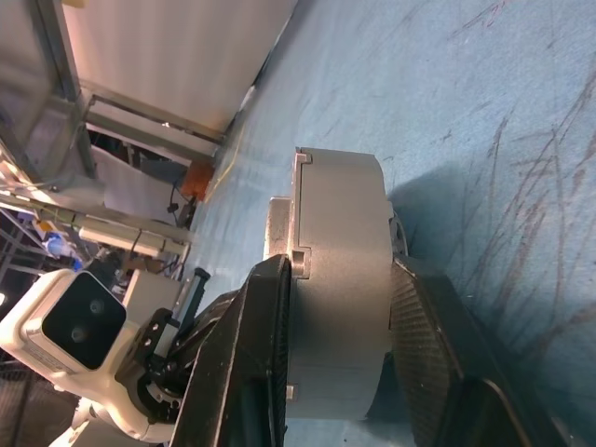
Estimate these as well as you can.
- i need the depth for point (544, 332)
(in inches) No need to be exact. Digits only.
= 4
- i need the depth for point (465, 183)
(in inches) No need to be exact. Digits only.
= 5
- i need the depth for point (341, 191)
(in inches) No need to be exact. Digits only.
= 4
- i need the depth for point (74, 277)
(in inches) No need to be exact. Digits only.
= 7
- i need the depth for point (472, 60)
(in inches) No need to be exact. Digits only.
= 6
- i need the depth for point (490, 155)
(in inches) No need to be exact. Digits only.
= 5
- At what distance from the camera does point (124, 382) appear in inches? No need to be exact. Digits only.
= 8
- distance from point (74, 277) to point (544, 332) in inches? No need to be exact. Digits only.
= 8
